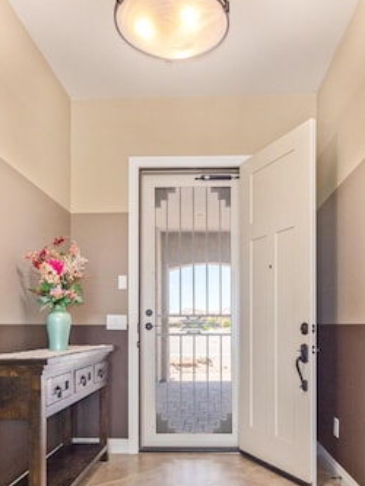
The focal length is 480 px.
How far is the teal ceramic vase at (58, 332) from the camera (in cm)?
282.6
